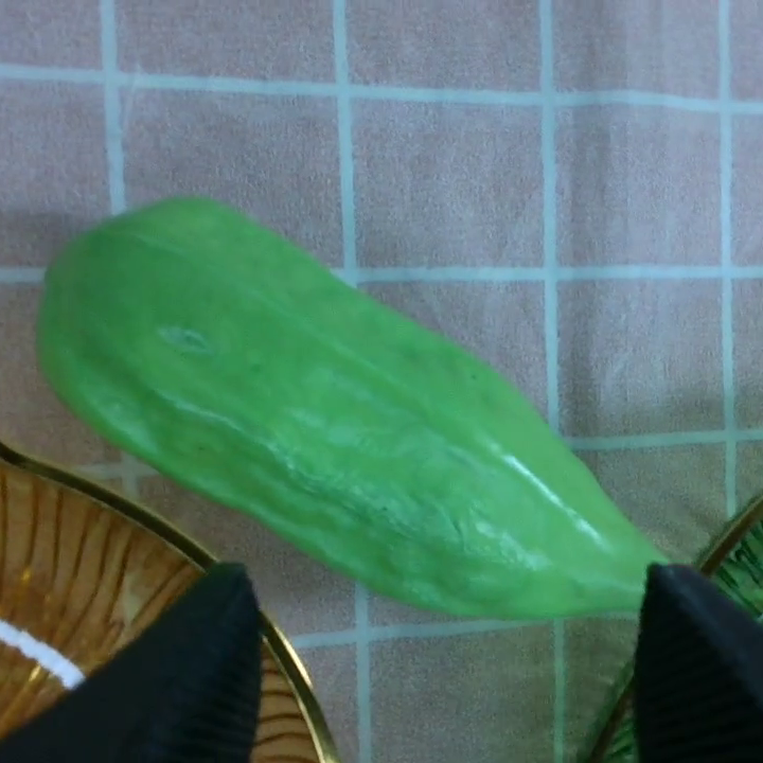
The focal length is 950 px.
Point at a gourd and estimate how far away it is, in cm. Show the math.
Location: (305, 406)
Opposite edges: (282, 537), (415, 323)
Apparent span = √((415 - 282)² + (537 - 323)²) = 252 px
Real span ≈ 4.7 cm
Depth = focal length × real span / apparent span = 950 × 4.7 / 252 = 17.7 cm
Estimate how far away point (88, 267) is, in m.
0.164
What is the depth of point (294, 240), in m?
0.204
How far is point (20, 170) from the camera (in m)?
0.188
